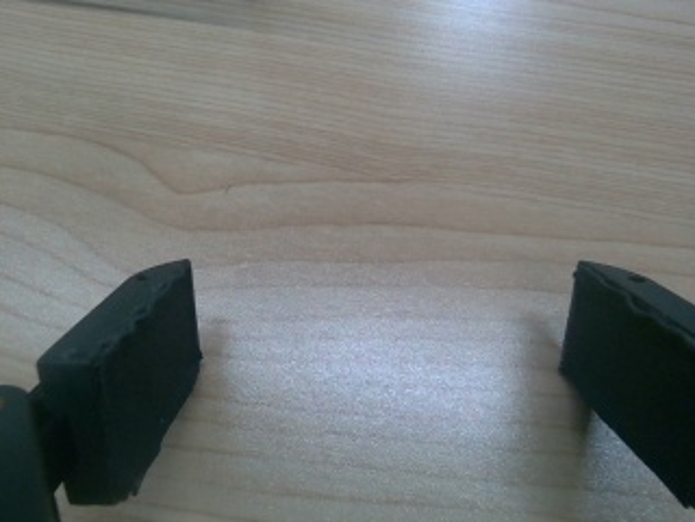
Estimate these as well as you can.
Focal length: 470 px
What's the depth to the surface at (20, 242)? A rough figure will do. Answer: Somewhere near 12 centimeters.
Measure how far the surface at (339, 196) and the surface at (376, 499) are from each other. A rough figure will do. Answer: Close to 7 centimeters.
Please tell me the depth of the surface at (100, 462) as seen from the camera. A rough figure will do. Answer: 6 centimeters from the camera.
